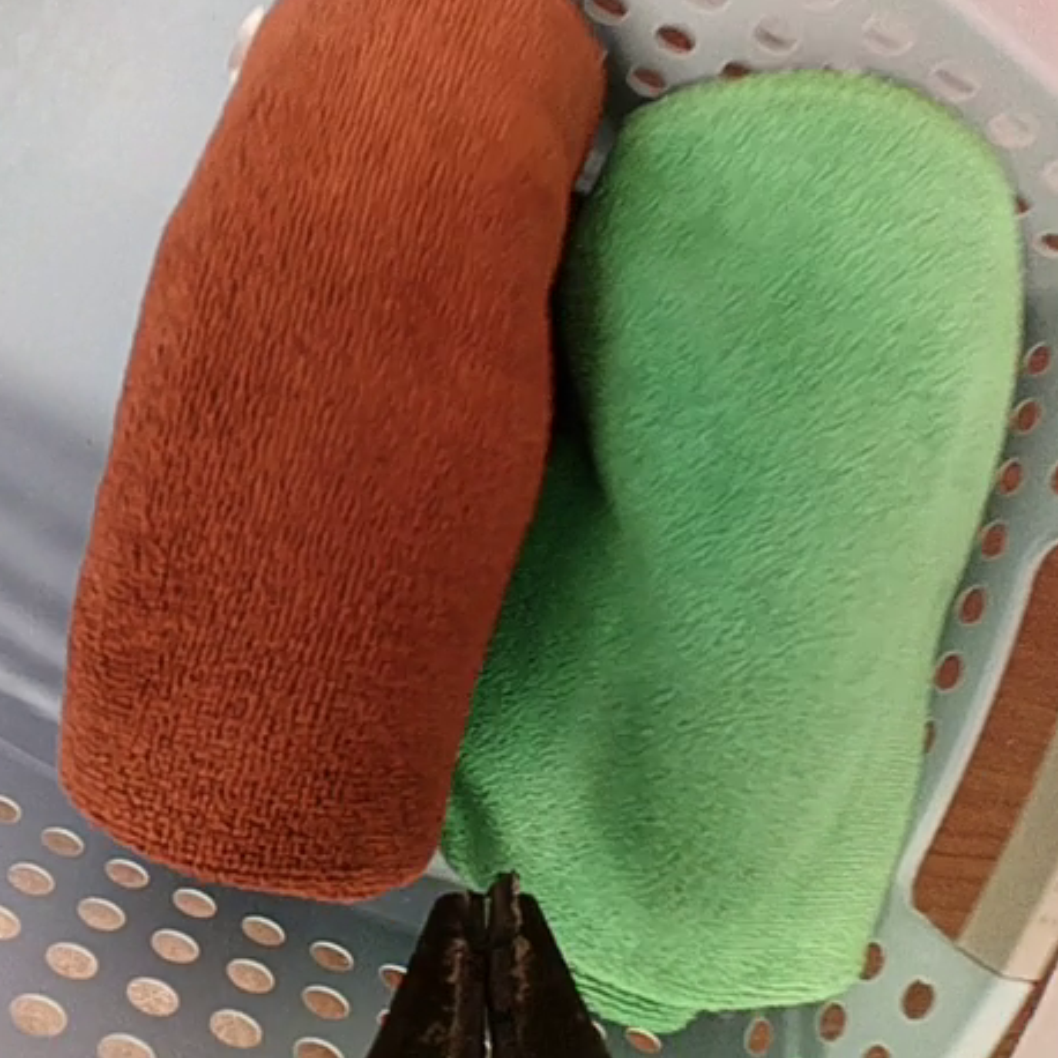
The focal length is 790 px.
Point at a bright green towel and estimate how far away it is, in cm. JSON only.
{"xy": [795, 276], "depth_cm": 11.2}
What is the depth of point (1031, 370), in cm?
14.6
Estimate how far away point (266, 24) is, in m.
0.112
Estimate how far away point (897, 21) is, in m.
0.101
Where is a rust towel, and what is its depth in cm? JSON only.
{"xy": [329, 456], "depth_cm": 9.9}
